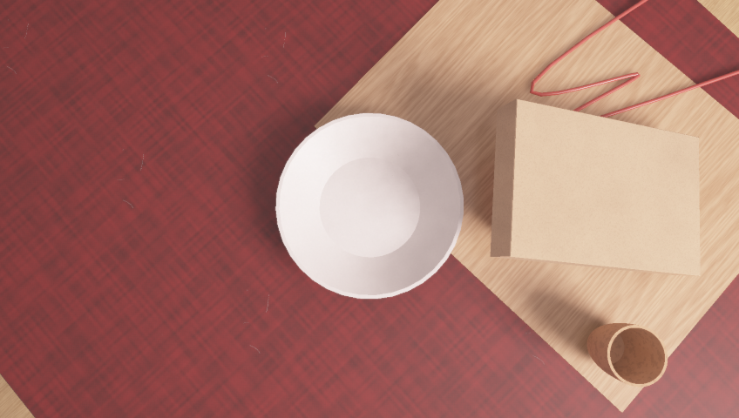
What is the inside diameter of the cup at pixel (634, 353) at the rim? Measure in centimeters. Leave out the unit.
4.2
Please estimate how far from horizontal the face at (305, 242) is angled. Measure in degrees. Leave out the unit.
34
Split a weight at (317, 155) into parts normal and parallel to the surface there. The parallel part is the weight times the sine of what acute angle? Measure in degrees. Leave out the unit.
34
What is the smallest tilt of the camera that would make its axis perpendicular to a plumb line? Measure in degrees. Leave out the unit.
82
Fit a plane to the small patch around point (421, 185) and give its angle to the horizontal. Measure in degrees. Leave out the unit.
26
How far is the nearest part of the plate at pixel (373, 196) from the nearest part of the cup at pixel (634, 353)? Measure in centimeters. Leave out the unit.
13.5
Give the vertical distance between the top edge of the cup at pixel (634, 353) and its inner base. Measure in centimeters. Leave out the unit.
4.6
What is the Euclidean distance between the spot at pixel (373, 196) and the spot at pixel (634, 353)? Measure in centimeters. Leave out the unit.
25.6
